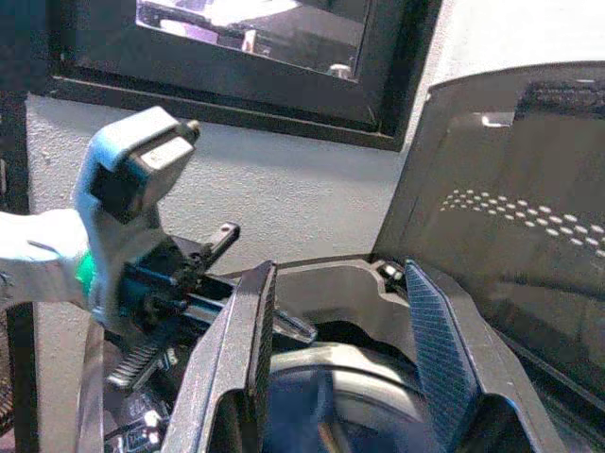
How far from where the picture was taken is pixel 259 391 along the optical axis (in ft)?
0.238

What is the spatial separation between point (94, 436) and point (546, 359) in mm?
395

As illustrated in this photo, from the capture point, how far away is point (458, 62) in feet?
2.223

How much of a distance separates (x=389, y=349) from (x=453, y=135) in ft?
0.948

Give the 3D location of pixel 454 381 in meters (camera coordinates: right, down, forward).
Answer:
(0.030, 0.031, 0.075)

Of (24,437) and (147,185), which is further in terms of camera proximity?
(24,437)

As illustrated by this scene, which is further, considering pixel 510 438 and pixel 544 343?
pixel 544 343

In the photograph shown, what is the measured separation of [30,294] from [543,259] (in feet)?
1.415

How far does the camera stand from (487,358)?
7.2cm

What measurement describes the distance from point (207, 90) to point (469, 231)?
0.408 m

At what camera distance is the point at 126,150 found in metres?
0.168

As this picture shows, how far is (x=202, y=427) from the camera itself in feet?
0.202

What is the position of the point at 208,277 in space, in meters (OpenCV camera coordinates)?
(-0.062, 0.037, 0.251)

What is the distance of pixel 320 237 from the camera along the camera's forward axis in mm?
708

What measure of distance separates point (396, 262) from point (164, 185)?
39.1 centimetres

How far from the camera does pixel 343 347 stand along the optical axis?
0.529 m

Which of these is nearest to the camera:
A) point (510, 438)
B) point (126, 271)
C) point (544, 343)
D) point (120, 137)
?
point (510, 438)

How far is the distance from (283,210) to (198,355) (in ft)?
1.912

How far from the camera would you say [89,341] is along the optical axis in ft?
1.182

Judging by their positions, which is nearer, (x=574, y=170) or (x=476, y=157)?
(x=574, y=170)

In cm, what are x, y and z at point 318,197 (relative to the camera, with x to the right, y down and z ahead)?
(2.6, -4.3, 67.8)

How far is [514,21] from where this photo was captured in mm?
586

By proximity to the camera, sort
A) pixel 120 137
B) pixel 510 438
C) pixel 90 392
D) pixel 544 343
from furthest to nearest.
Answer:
pixel 544 343 > pixel 90 392 > pixel 120 137 > pixel 510 438
